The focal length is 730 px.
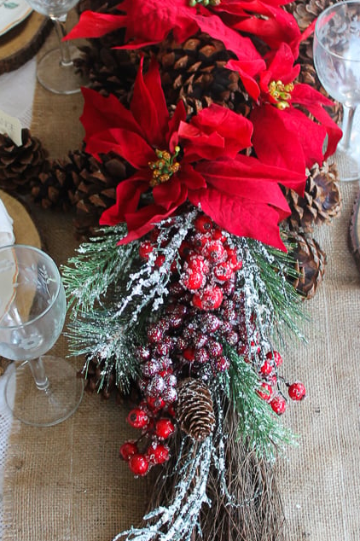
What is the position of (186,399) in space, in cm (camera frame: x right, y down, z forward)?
(1, 11, 63)

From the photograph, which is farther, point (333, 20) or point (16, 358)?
point (333, 20)

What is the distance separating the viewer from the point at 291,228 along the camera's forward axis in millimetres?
756

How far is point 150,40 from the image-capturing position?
0.78m

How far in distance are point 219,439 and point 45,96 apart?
1.77 ft

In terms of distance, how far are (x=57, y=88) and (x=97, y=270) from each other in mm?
375

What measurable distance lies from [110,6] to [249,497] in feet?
1.96

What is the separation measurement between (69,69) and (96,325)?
0.45m

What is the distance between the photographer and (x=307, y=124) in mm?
713

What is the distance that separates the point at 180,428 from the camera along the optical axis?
2.13ft

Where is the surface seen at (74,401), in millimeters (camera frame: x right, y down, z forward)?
(-104, 129, 741)

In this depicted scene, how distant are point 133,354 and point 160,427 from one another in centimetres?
8

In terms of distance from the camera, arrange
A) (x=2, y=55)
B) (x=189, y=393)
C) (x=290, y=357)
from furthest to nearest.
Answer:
(x=2, y=55) → (x=290, y=357) → (x=189, y=393)

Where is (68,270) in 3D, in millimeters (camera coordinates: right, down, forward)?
(-100, -1, 661)

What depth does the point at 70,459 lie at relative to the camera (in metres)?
0.71

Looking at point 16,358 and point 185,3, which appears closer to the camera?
point 16,358

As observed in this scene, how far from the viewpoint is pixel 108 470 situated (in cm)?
70

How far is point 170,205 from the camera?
2.19 feet

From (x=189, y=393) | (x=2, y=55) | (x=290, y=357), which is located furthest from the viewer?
(x=2, y=55)

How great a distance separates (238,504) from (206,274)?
0.20m

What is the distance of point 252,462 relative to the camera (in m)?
0.65

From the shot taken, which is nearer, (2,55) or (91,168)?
(91,168)

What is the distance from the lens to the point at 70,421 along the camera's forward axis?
0.73 m
